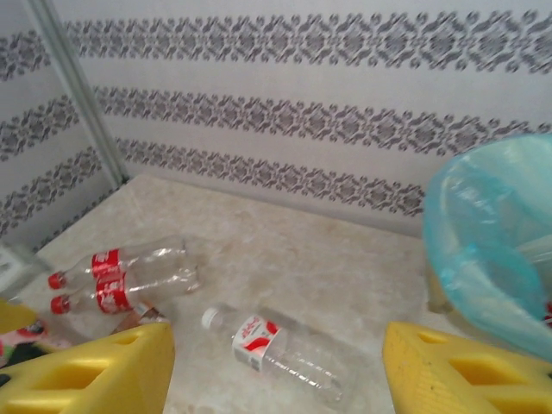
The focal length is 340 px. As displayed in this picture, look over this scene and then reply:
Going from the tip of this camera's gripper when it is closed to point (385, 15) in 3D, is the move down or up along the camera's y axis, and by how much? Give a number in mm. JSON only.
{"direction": "up", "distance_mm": 300}

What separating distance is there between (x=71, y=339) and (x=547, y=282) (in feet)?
2.147

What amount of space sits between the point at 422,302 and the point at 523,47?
373mm

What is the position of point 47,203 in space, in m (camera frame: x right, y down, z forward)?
(-0.534, -0.018, 0.785)

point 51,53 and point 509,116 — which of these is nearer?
point 509,116

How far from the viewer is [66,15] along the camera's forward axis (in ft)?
2.249

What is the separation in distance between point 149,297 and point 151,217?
246mm

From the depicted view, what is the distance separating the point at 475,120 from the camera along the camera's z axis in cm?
48.8

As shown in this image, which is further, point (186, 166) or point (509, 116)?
point (186, 166)

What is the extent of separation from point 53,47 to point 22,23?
60mm

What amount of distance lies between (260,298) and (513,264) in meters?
0.411

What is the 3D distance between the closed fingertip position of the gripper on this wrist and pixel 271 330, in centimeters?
37.8

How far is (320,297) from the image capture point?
1.823 feet

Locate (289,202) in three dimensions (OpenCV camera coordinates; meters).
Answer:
(0.029, -0.018, 0.744)

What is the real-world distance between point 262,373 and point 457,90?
47.0 centimetres

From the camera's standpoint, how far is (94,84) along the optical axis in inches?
30.56

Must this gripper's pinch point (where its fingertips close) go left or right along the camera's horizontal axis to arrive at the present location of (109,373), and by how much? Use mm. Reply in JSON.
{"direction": "left", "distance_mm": 33}

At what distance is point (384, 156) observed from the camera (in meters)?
0.585

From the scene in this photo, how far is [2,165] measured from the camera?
0.683 m

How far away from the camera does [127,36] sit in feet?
2.158

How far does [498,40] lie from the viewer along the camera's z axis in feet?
1.380

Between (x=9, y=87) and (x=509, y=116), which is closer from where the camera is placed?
(x=509, y=116)

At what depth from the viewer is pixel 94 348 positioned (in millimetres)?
74

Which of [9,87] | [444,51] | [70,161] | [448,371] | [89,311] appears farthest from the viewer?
[70,161]

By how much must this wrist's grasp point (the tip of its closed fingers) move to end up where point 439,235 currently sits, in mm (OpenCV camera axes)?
(113, -18, 142)

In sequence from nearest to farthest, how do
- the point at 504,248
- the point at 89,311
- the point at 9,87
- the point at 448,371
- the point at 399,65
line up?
1. the point at 448,371
2. the point at 504,248
3. the point at 399,65
4. the point at 89,311
5. the point at 9,87

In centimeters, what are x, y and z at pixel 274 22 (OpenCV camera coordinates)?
(-0.2, -29.3, 52.6)
